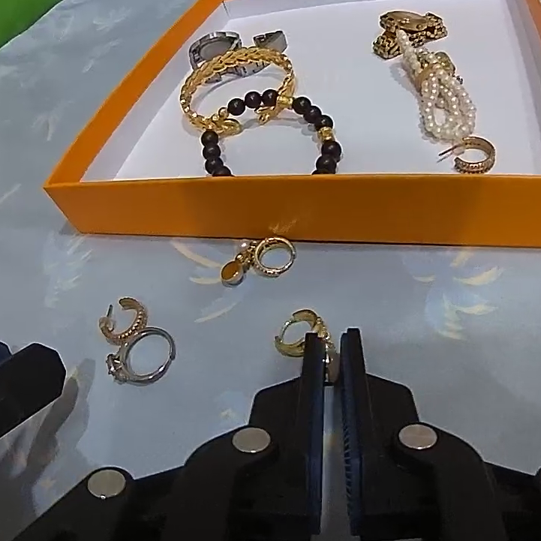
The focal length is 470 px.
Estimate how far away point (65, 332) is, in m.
0.16
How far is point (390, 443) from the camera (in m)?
0.08
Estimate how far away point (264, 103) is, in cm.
20.5
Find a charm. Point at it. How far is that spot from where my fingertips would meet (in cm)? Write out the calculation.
Where the fingertips would meet: at (334, 363), depth ≈ 12.9 cm
Charm: at (264, 256), depth ≈ 16.3 cm
Ahead = object depth - fingertip depth = 16.3 - 12.9 = 3.4 cm
Right of the fingertips ≈ -2.4 cm
Down from the fingertips ≈ -2.9 cm
Total distance = √(ahead² + right² + down²) = √(3.4² + (-2.4)² + (-2.9)²) = 5.1 cm
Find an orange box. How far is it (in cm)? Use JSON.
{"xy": [329, 211], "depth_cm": 14.7}
